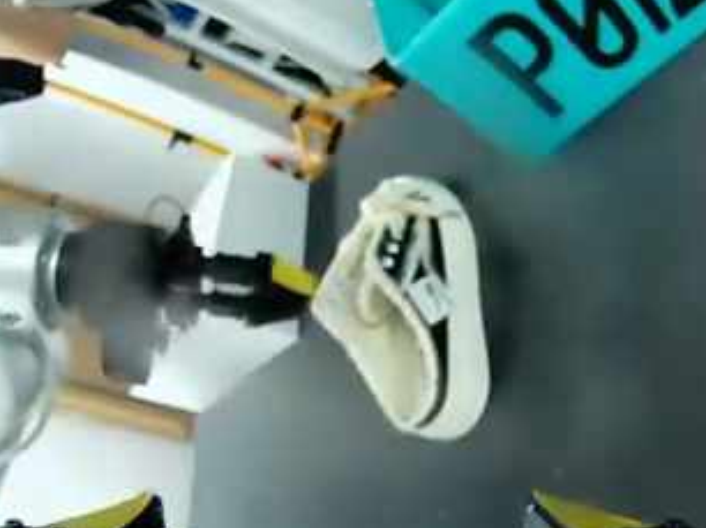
Prompt: How broad is the shoe at (x=400, y=287)?
Response: 12.9 cm

Prompt: Estimate the camera's range to the shoe at (x=400, y=287).
Response: 35.7 cm

Prompt: Kindly provide the distance between the shoe at (x=400, y=287) and the teal shoebox at (x=547, y=51).
Response: 20.9 cm

